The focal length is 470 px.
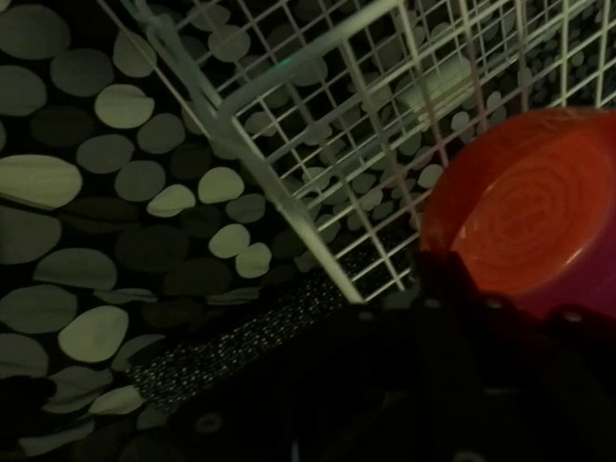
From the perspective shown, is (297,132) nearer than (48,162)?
No

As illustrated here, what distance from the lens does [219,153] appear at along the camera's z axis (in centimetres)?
59.5

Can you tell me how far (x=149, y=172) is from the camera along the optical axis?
1.848 ft

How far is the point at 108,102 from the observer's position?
0.502 m

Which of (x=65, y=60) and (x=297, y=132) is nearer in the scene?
(x=65, y=60)

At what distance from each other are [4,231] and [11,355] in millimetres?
177

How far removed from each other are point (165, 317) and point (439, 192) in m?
0.578

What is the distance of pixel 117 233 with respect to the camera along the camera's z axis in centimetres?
58.8

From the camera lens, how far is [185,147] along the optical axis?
22.51 inches

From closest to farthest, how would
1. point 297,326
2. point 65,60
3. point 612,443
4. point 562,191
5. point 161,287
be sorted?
point 612,443
point 562,191
point 65,60
point 161,287
point 297,326

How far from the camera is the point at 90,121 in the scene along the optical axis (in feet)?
1.651

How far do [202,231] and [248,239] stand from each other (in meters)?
0.067

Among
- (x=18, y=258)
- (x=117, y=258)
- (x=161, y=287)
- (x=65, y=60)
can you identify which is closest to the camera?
(x=65, y=60)

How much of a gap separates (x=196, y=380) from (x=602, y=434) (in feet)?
2.159

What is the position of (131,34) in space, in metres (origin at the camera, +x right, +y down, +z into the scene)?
(-0.172, -0.192, 0.479)

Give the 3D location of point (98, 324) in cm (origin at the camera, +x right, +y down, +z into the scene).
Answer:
(-27.3, 12.3, 64.3)

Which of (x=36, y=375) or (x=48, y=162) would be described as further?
(x=36, y=375)

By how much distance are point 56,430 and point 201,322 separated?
251 mm

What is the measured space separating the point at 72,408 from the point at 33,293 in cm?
21.1

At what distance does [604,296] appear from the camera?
8.15 inches

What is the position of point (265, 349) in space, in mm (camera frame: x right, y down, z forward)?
(-60, 173, 694)

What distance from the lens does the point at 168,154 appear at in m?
0.565

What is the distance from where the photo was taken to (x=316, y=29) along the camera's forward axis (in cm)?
53.5
